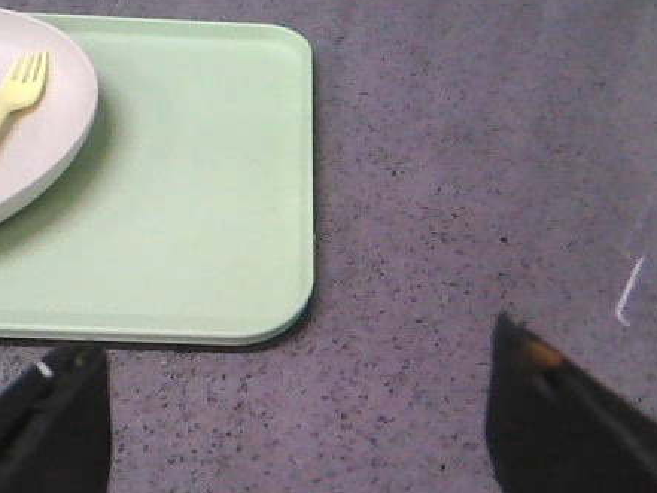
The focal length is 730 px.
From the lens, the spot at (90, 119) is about 0.362 m away.
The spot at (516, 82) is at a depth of 0.472 m.
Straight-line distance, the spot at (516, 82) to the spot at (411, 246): 0.173 m.
